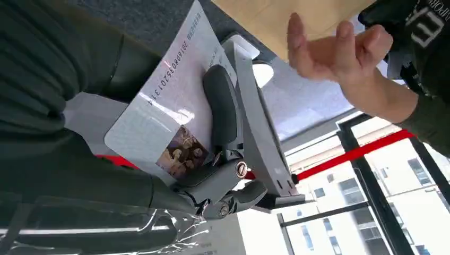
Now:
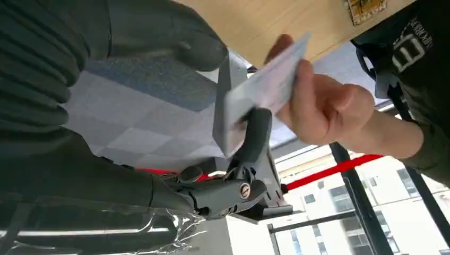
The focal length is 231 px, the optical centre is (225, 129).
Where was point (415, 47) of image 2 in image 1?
[432, 20]
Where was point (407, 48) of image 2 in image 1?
[424, 22]
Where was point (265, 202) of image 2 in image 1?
[276, 192]
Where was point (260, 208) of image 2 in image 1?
[272, 197]
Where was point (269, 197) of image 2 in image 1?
[281, 187]
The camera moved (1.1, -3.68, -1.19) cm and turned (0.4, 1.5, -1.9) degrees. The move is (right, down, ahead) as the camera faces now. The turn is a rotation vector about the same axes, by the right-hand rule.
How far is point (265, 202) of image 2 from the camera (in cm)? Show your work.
Same point in image 1: (276, 192)
Lens distortion: small
Corrected for the turn = (276, 192) rotated by (-0.4, -1.5, 1.9) degrees = (268, 195)
Disparity in y = 195 - 202 = -7 px, too small to triangulate
Depth ~ 102.9 cm
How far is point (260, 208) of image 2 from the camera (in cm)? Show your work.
Same point in image 1: (272, 197)
Lens distortion: small
Corrected for the turn = (272, 197) rotated by (-0.4, -1.5, 1.9) degrees = (264, 200)
Disparity in y = 200 - 208 = -8 px, too small to triangulate
Depth ~ 99.5 cm
